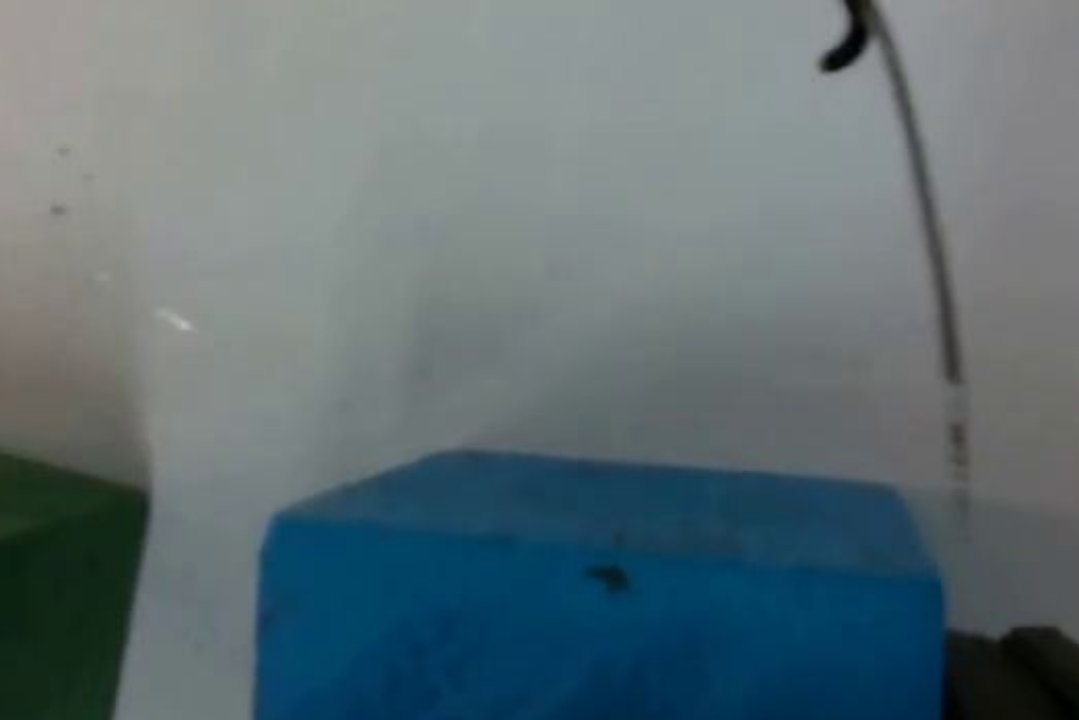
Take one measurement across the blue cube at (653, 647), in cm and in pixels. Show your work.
True span ≈ 5.0 cm
Edge pixels: (256, 647), (943, 647)
Span in pixels = 943 - 256 = 687 px
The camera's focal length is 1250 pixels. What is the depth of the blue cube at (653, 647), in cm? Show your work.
Distance = focal length · true span / span in pixels = 1250 · 5.0 / 687 = 9.1 cm
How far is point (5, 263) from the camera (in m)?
0.15
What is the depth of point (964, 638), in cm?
11.6
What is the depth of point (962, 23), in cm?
13.1
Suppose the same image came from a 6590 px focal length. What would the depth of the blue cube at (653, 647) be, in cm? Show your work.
Distance = focal length · true span / span in pixels = 6590 · 5.0 / 687 = 48.0 cm
